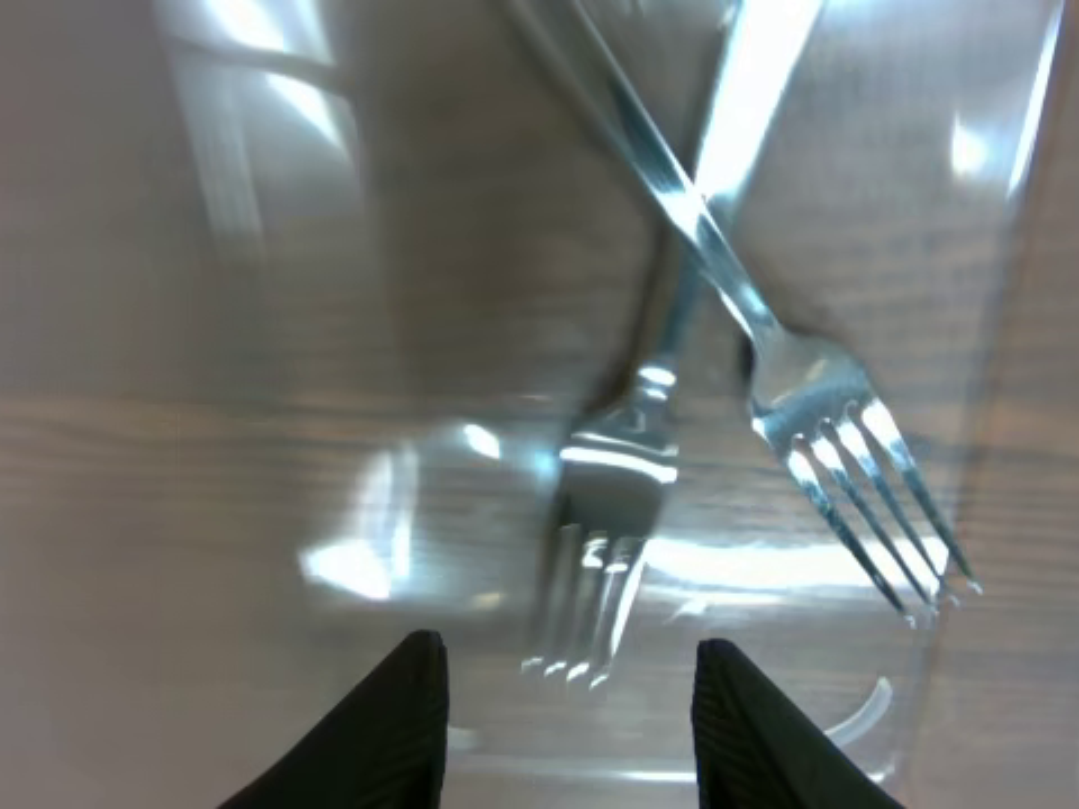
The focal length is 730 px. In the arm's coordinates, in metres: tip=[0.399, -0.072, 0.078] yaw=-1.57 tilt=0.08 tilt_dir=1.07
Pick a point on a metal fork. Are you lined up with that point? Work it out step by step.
Metal fork: pixel (619, 452)
Where the gripper would land: (593, 415)
Gap right in the picture ≈ 0.006 m
Gap up in the picture ≈ -0.010 m
Picture right, in the arm's axes = (cos(yaw), sin(yaw)) = (cos(-1.57), sin(-1.57)) = (0.001, -1.000)
Picture up, in the arm's axes = (-sin(yaw), cos(yaw)) = (1.000, 0.001)
Move = gap right × picture right + gap up × picture up = 0.006 × (0.001, -1.000) + (-0.010) × (1.000, 0.001) = (-0.010, -0.006) m
Target = tip + move = (0.399, -0.072) + (-0.010, -0.006) = (0.389, -0.078) m
Length of the move = √((-0.010)² + (-0.006)²) = 0.012 m
Lined up (within 0.02 m)? 0.012 < 0.02, so yes
